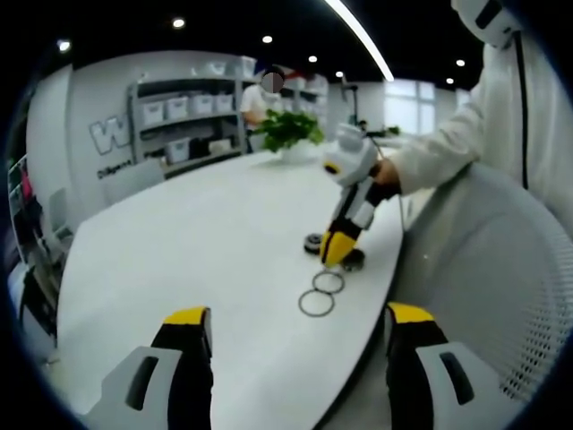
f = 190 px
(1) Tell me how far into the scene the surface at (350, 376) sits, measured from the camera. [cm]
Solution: 15
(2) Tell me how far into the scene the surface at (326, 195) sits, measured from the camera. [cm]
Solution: 54
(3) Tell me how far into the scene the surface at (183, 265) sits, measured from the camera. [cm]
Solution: 29
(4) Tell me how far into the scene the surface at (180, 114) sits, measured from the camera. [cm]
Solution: 166
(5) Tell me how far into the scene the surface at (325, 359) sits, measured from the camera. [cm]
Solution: 15
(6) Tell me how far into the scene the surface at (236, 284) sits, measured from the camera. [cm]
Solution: 26
